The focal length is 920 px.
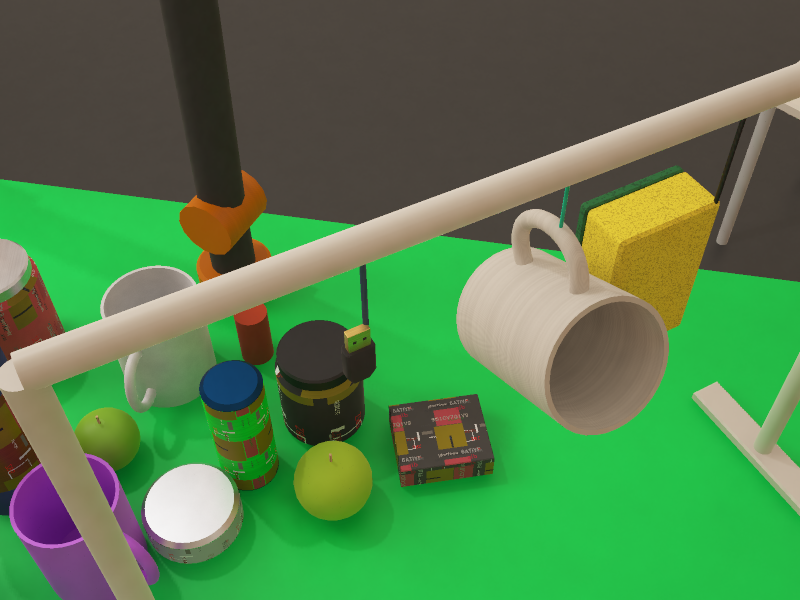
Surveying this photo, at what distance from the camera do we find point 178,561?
79.4 cm

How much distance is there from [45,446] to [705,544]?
0.618 meters

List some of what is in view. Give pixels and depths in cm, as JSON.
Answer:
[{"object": "can", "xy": [240, 423], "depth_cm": 76.5}, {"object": "cylinder", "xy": [254, 335], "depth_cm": 91.0}]

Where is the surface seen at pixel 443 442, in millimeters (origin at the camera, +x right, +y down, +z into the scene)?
(40, 131, 849)

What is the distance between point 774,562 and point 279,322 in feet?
1.739

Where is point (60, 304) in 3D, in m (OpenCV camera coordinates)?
(-0.369, 0.005, 1.003)

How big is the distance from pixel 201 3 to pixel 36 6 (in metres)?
2.704

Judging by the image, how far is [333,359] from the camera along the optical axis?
0.819m

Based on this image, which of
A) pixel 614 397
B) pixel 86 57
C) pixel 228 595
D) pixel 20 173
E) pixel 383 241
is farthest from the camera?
pixel 86 57

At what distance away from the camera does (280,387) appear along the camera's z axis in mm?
834

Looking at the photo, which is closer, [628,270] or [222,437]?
[628,270]

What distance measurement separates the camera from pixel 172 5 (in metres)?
0.741

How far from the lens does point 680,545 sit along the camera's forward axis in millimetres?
809

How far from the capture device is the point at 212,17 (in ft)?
2.494

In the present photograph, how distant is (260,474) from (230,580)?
94 mm

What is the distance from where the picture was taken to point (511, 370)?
0.486 meters

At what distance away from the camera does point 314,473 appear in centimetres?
79.0

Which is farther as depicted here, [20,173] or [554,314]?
[20,173]
